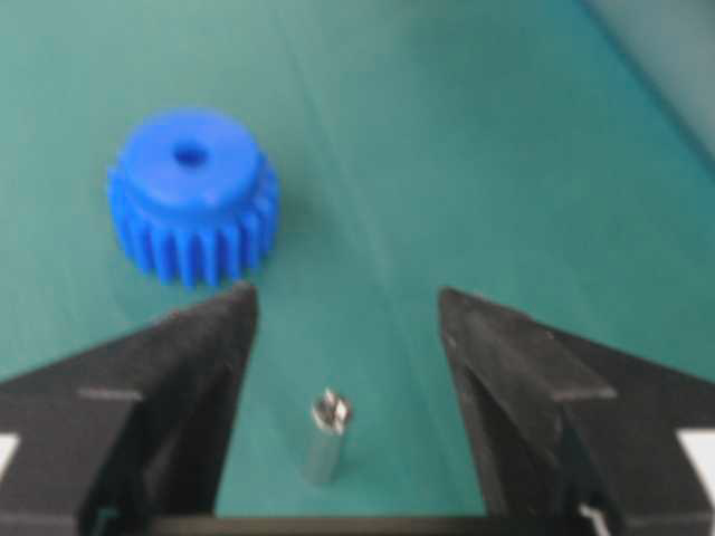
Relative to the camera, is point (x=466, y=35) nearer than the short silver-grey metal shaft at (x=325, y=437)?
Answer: No
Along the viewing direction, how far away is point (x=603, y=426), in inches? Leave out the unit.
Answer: 3.2
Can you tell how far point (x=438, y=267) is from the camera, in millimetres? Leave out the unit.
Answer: 312
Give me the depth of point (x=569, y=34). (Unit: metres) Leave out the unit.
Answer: 0.429
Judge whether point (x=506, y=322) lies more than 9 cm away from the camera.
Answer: Yes
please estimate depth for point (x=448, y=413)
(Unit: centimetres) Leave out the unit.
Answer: 27.2
